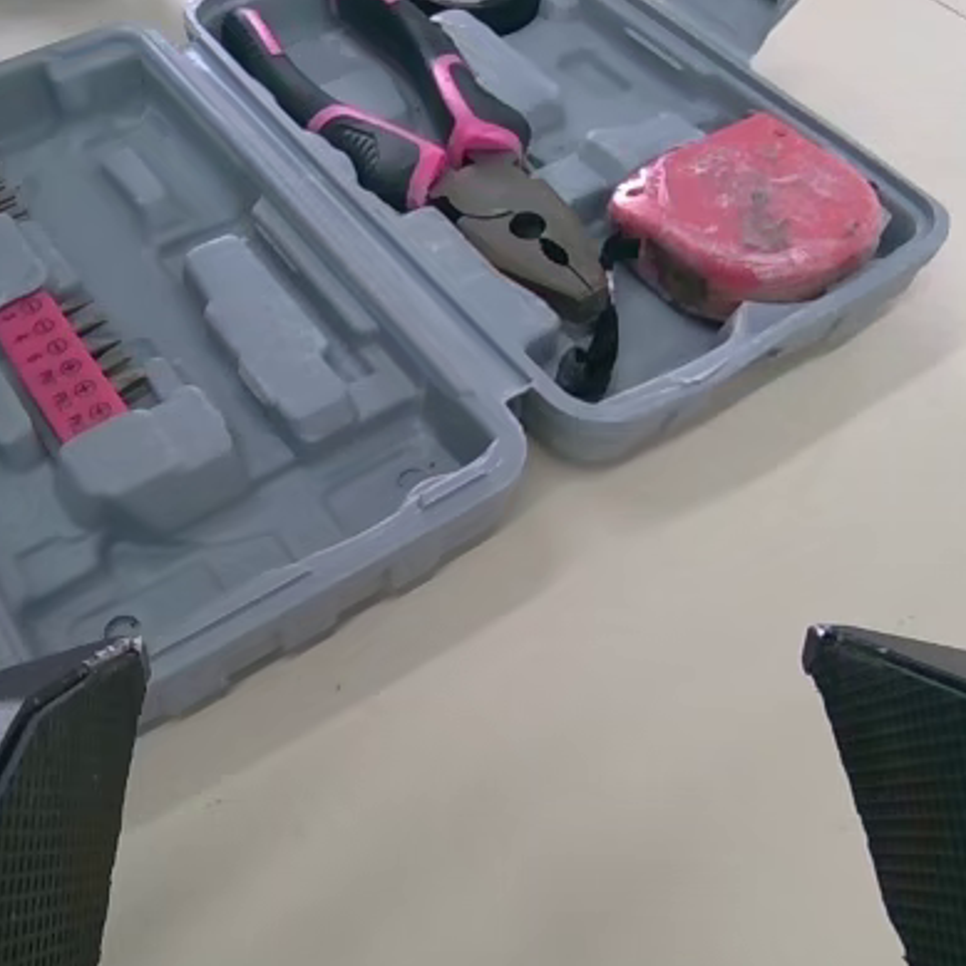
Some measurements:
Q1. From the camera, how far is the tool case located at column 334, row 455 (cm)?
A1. It's roughly 21.7 centimeters from the lens.

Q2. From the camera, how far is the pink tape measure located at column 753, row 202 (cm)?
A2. It's roughly 24.2 centimeters from the lens.

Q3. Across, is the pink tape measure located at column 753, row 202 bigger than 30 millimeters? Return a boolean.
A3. true

